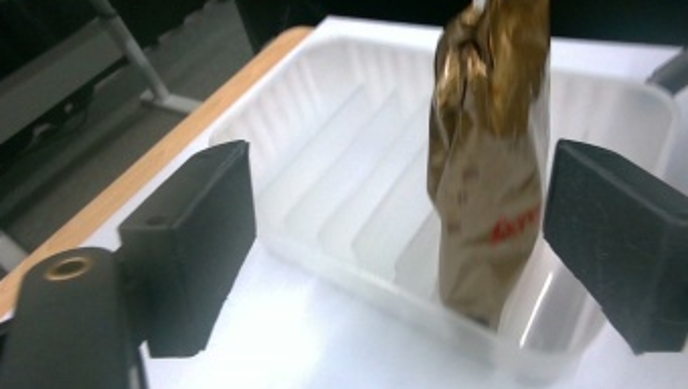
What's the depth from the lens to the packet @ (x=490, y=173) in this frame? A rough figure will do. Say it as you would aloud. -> fourteen centimetres
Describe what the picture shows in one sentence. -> A robot gripper's two dark jaws are open around a shiny brown and gold packet standing in a translucent plastic bin on a white surface.
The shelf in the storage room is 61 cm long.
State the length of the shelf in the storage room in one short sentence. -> The shelf in the storage room is 61 cm long.
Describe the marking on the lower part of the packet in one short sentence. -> It has blurry red lettering on it.
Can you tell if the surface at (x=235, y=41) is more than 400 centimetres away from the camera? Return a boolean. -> false
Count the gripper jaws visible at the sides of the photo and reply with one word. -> Two
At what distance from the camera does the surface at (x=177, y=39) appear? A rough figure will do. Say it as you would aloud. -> two hundred twenty-seven centimetres
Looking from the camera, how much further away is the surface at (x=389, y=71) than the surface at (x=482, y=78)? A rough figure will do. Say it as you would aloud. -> eighteen centimetres
